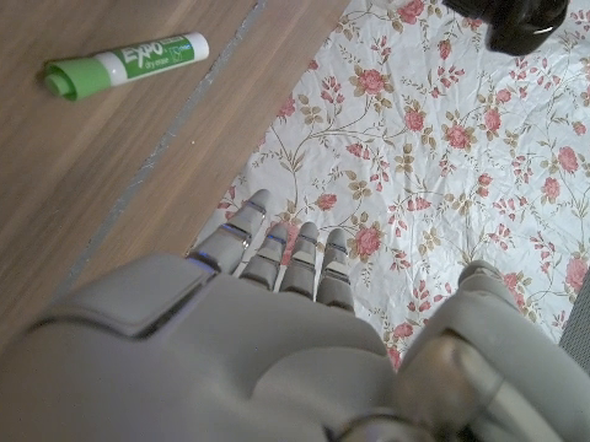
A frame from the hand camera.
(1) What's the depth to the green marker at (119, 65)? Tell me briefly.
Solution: Close to 7.2 inches.
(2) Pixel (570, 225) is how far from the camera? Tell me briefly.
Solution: Roughly 24.0 inches from the viewpoint.
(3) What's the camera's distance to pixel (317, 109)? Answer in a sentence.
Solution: It's roughly 23.4 inches from the lens.
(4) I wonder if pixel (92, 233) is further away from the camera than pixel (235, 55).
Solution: no
